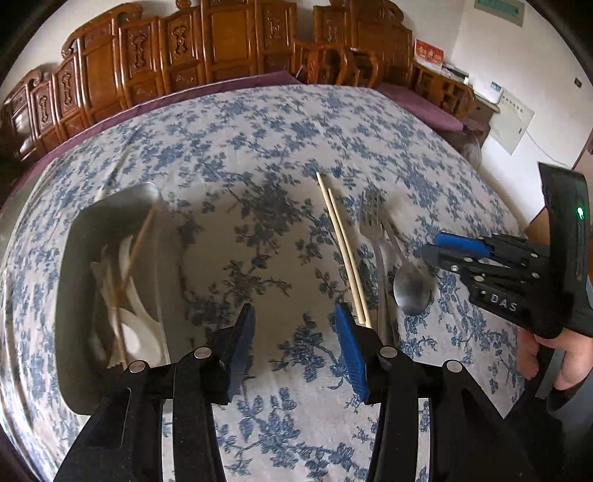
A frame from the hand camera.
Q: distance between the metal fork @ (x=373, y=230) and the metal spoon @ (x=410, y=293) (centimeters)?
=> 7.9
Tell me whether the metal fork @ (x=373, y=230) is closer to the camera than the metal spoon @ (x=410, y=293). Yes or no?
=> no
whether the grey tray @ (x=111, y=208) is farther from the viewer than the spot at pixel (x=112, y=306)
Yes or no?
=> yes
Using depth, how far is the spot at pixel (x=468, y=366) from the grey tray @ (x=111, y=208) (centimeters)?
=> 40.5
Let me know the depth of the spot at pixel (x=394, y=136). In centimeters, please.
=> 37.4
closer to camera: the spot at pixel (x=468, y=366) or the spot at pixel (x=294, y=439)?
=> spot at pixel (x=294, y=439)
